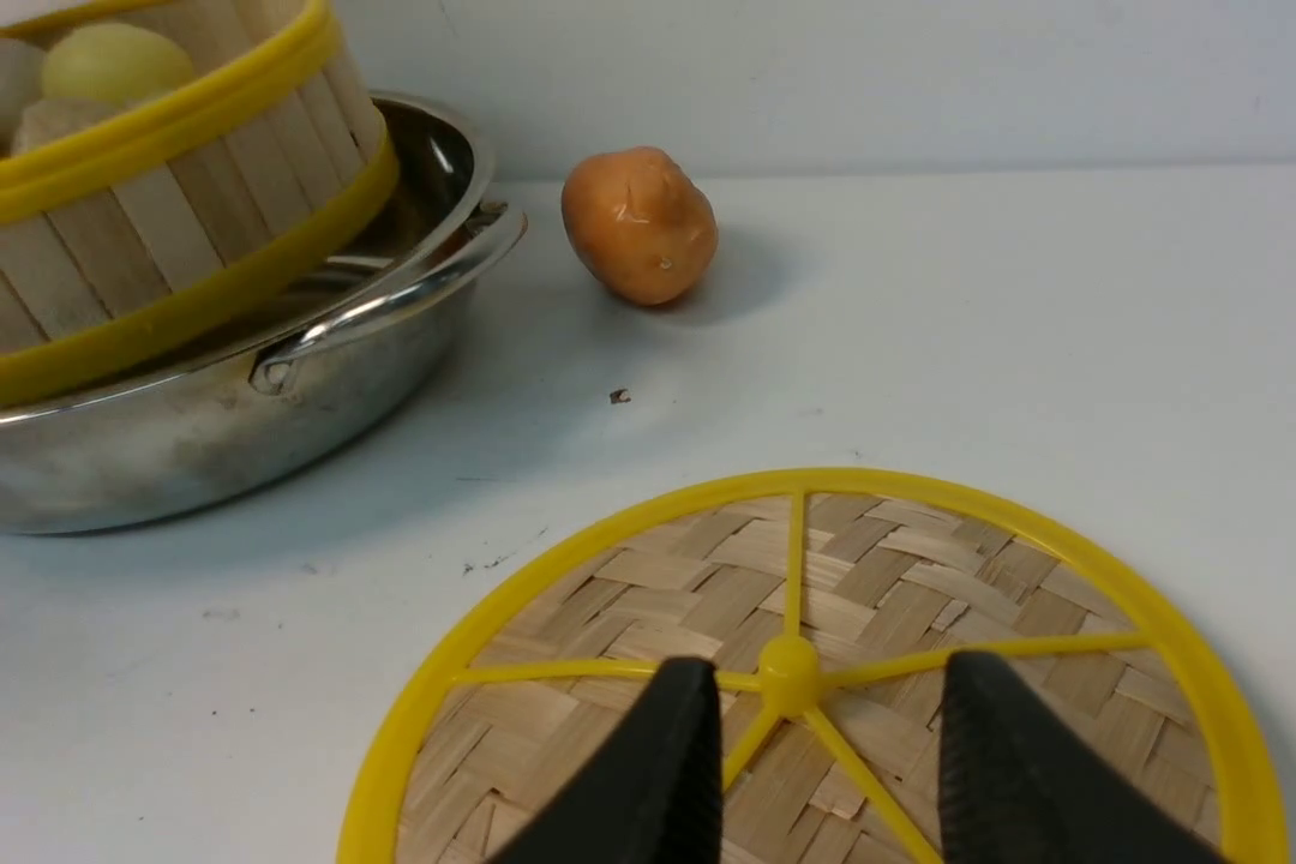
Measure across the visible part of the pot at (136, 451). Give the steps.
Physical size ≈ 20.0 cm
Edge pixels: (51, 533), (493, 161)
Size in pixels = √((493 - 51)² + (533 - 161)²) = 578 px
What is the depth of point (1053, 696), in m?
0.28
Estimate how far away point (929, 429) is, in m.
0.39
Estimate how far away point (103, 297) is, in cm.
33.1
